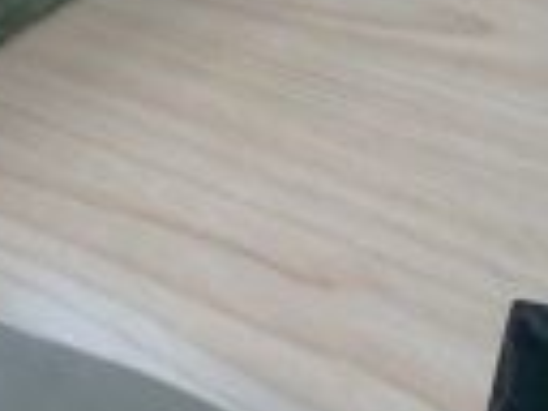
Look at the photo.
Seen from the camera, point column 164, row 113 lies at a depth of 226 mm.
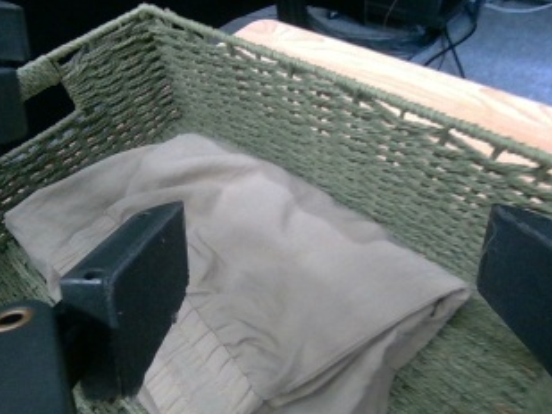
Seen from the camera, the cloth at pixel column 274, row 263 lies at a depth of 270 mm.
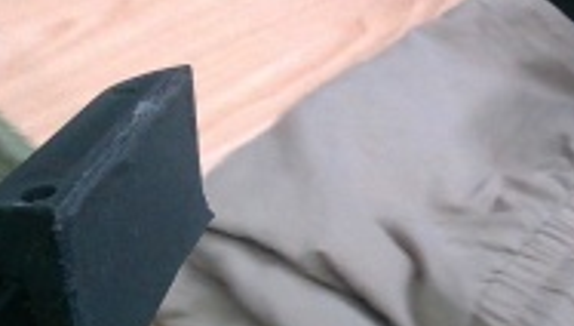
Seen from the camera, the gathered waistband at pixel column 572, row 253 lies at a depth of 239 mm.
